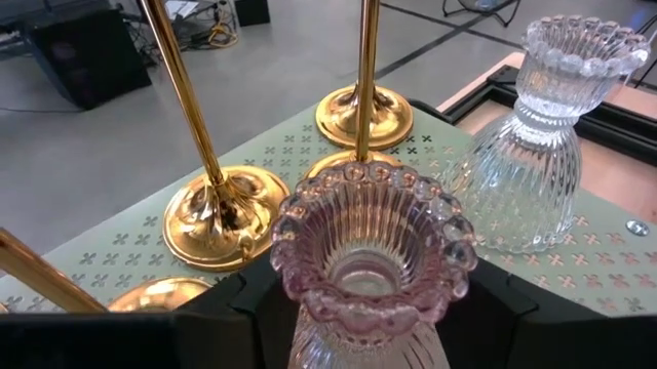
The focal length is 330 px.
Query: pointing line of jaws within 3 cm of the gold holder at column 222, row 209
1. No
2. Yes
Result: 1
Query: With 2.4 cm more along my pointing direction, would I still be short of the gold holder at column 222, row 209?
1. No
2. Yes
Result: 2
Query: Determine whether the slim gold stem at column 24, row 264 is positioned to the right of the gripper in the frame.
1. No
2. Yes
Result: 1
